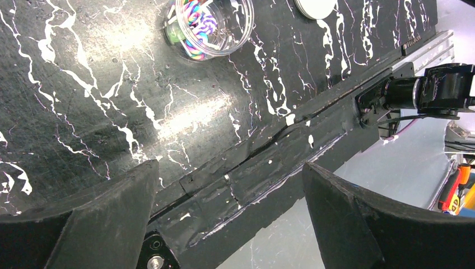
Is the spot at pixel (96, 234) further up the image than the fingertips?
no
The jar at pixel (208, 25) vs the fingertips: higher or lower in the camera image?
higher
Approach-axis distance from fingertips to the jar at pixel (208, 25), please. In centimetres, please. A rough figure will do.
21
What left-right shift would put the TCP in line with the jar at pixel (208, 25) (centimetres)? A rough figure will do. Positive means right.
-3
